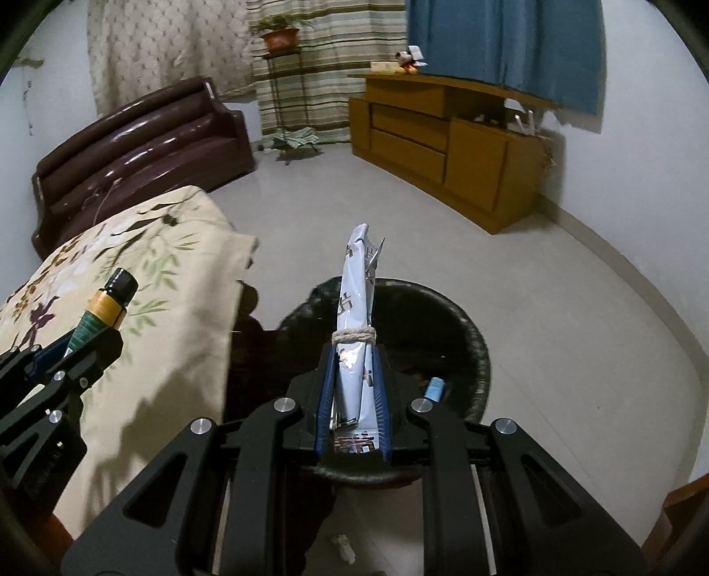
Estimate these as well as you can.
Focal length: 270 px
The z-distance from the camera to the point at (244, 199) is 162.0cm.
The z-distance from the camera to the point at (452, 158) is 117.7cm.
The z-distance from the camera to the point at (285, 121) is 198.9cm.
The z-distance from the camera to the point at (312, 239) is 124.8cm.
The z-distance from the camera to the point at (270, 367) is 29.2cm.
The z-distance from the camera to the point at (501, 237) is 117.9cm.
